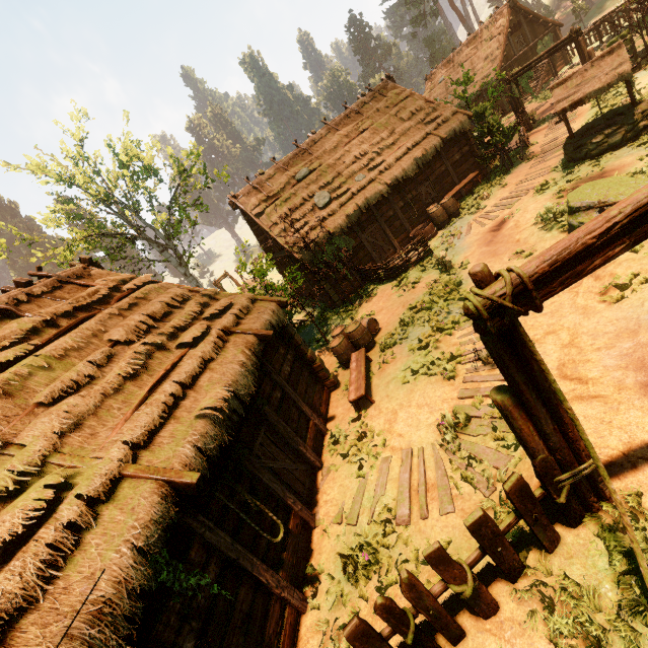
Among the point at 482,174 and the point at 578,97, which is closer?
the point at 578,97

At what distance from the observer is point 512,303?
300cm

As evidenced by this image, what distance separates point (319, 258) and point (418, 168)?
7398 mm

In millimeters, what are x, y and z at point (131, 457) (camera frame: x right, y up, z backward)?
(-2783, -1933, -4707)

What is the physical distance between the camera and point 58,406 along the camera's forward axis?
5303mm

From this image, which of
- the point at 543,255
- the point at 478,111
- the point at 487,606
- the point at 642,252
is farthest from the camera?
the point at 478,111

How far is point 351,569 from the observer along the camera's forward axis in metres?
5.56

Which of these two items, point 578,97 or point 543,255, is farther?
point 578,97

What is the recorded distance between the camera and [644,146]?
1042 centimetres

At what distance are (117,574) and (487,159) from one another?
66.7ft

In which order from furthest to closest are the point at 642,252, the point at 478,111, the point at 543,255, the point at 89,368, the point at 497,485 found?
1. the point at 478,111
2. the point at 642,252
3. the point at 89,368
4. the point at 497,485
5. the point at 543,255

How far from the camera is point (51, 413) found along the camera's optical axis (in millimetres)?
5085

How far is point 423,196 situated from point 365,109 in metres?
6.78

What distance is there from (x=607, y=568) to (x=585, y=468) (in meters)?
1.16

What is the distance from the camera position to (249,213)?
1787cm

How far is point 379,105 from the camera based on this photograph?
63.0 feet

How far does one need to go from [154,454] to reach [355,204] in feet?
48.0

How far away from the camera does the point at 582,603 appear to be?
3.59m

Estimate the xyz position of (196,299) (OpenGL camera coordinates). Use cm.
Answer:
(-353, 68, -899)

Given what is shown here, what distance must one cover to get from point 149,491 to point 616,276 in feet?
31.7

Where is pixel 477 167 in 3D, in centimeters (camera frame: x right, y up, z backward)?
(887, 904, -1871)

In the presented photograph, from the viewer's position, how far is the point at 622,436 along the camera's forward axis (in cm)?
475

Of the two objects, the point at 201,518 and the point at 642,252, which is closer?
the point at 201,518
